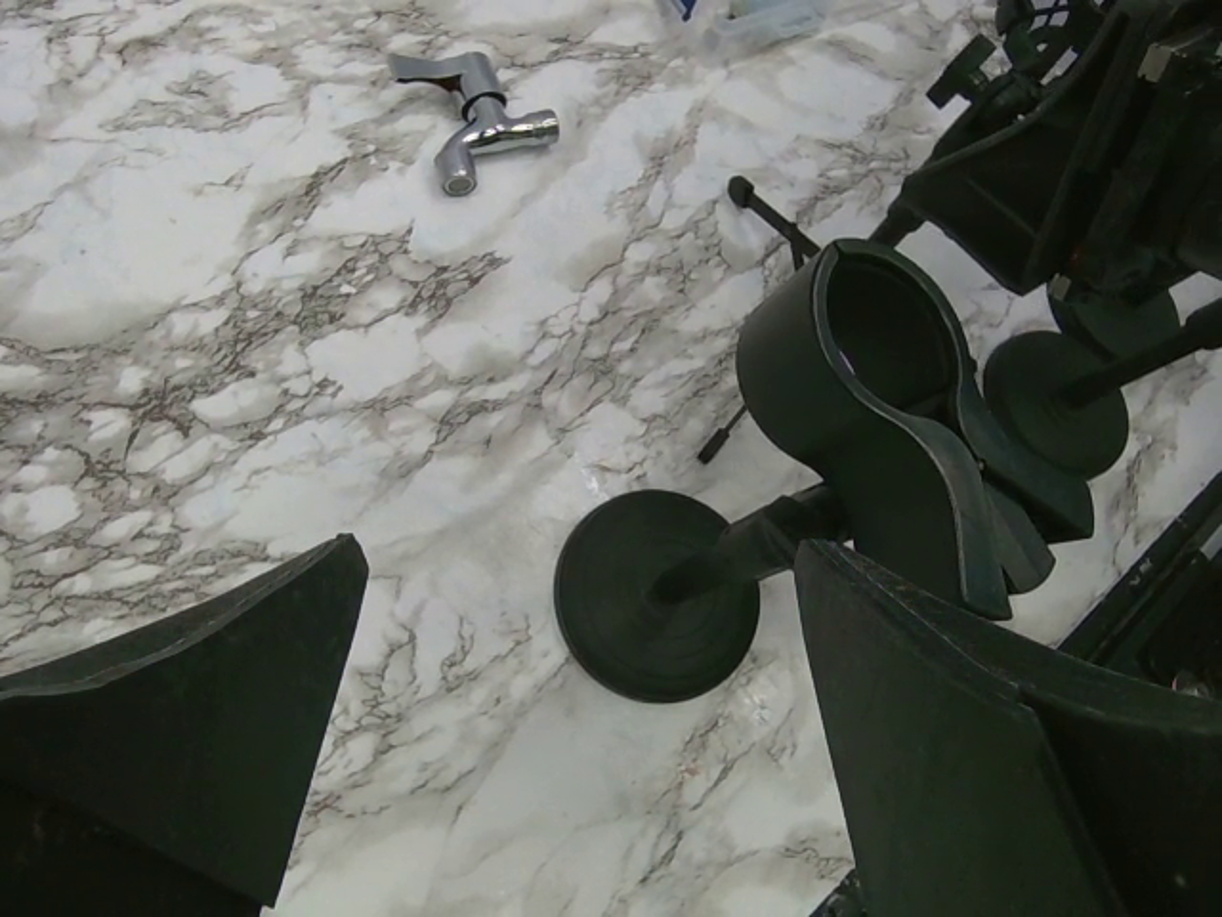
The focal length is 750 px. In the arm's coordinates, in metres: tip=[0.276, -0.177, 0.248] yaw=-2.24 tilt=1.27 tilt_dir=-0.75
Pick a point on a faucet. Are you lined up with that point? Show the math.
Faucet: at (468, 77)
Going straight down, the gripper lands at: (474, 680)
Offset right in the picture ≈ -0.032 m
Offset up in the picture ≈ 0.335 m
Picture right, in the arm's axes = (cos(yaw), sin(yaw)) = (cos(-2.24), sin(-2.24)) = (-0.620, -0.784)
Picture up, in the arm's axes = (-sin(yaw), cos(yaw)) = (0.784, -0.620)
Move = offset right * picture right + offset up * picture up = -0.032 * (-0.620, -0.784) + 0.335 * (0.784, -0.620) = (0.282, -0.183) m
New position = tip + move = (0.276, -0.177) + (0.282, -0.183) = (0.558, -0.360) m
Length of the move = sqrt(0.282^2 + (-0.183)^2) = 0.336 m
Lined up (within 0.02 m)? 0.336 >= 0.02, so no
